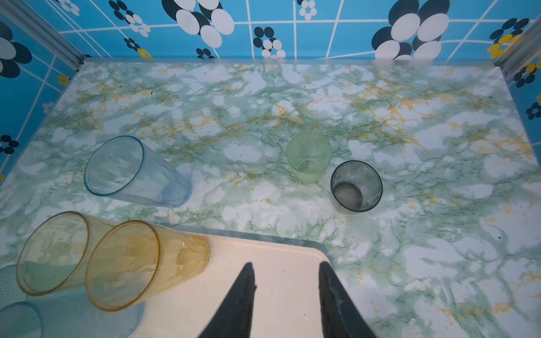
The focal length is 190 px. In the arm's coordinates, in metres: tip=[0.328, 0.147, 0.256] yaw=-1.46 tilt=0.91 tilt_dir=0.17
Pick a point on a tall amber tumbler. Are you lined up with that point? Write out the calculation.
Tall amber tumbler: pixel (59, 247)
Where the gripper would land if lowered straight down: (292, 266)
Error right in the picture ≈ -0.297 m
Error up in the picture ≈ 0.018 m
Picture right, in the arm's axes = (cos(yaw), sin(yaw)) = (cos(-1.46), sin(-1.46)) = (0.111, -0.994)
Picture up, in the arm's axes = (-sin(yaw), cos(yaw)) = (0.994, 0.111)
Move = error right × picture right + error up × picture up = -0.297 × (0.111, -0.994) + 0.018 × (0.994, 0.111) = (-0.015, 0.297) m
Goal = tip + move = (0.328, 0.147) + (-0.015, 0.297) = (0.313, 0.444) m
Distance to move = √((-0.015)² + 0.297²) = 0.297 m
Lined up (within 0.02 m)? 0.297 ≥ 0.02, so no
